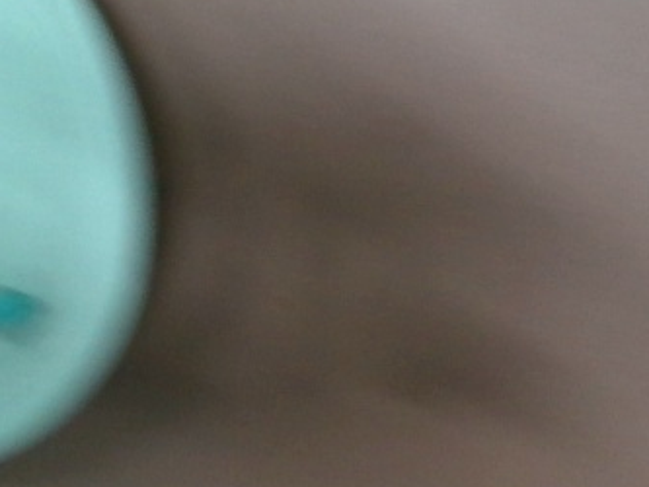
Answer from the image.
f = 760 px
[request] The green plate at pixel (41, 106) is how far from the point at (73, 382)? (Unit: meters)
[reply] 0.083 meters
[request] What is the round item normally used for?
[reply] It looks like a plate, which is normally used for holding food.
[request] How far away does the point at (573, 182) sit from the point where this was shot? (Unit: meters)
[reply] 0.223 meters
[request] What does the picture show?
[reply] A blurry close view of a brownish surface, with part of a round, pale green plate-like object at the left and a small teal thing on it.
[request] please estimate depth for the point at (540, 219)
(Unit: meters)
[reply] 0.227 meters
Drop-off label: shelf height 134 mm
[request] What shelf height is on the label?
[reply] The label gives a shelf height of 134 mm.
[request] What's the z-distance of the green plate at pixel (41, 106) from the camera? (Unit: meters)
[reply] 0.228 meters
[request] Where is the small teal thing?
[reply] On the pale green plate-like object
